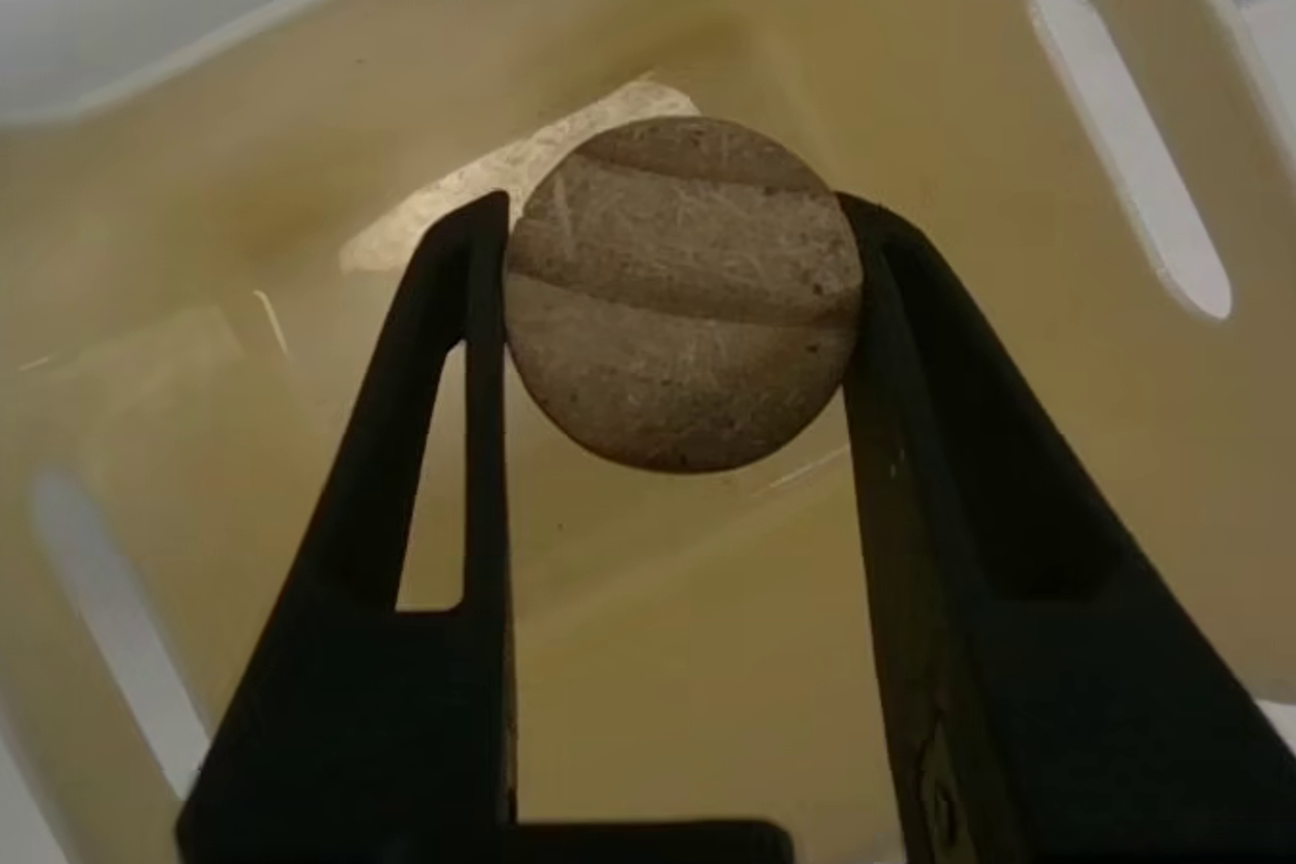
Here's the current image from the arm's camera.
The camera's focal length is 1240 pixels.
Q1. Planning a pinch grasp on the small tan-brown striped cylinder: how wide is it?
A1. 0.032 m

